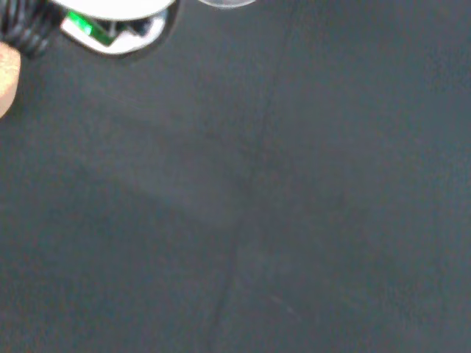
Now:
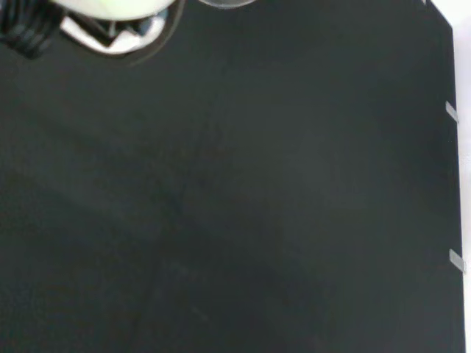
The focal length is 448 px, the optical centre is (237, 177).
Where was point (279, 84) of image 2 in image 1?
[345, 48]
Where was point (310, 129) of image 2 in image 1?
[386, 93]
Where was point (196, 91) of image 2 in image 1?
[256, 63]
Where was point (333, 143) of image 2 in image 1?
[413, 106]
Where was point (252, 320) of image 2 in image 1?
[341, 302]
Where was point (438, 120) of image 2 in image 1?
out of view
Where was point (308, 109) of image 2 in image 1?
[381, 72]
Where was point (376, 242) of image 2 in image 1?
out of view
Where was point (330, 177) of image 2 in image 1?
[414, 144]
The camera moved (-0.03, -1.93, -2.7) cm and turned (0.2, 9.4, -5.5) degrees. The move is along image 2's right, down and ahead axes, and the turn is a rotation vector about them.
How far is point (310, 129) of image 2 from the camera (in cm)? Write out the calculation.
In image 1: (386, 93)
Lens distortion: small
Corrected for the turn = (386, 93) rotated by (-0.2, -9.4, 5.5) degrees = (315, 109)
Parallax in y = 109 − 129 = -20 px
Pixels from centre = 109 − 177 = -68 px
Depth = (focal length × move down − pixels from centre × move ahead) / parallax = (448 × (-1.93) − (-68) × (-2.7)) / (-20) = (-864.64 − 183.6) / (-20) = -1048.24 / (-20) = 52.4 cm
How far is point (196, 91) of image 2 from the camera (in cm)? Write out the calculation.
In image 1: (256, 63)
Lens distortion: small
Corrected for the turn = (256, 63) rotated by (-0.2, -9.4, 5.5) degrees = (193, 63)
Parallax in y = 63 − 91 = -28 px
Pixels from centre = 63 − 177 = -114 px
Depth = (focal length × move down − pixels from centre × move ahead) / parallax = (448 × (-1.93) − (-114) × (-2.7)) / (-28) = (-864.64 − 307.8) / (-28) = -1172.44 / (-28) = 41.9 cm
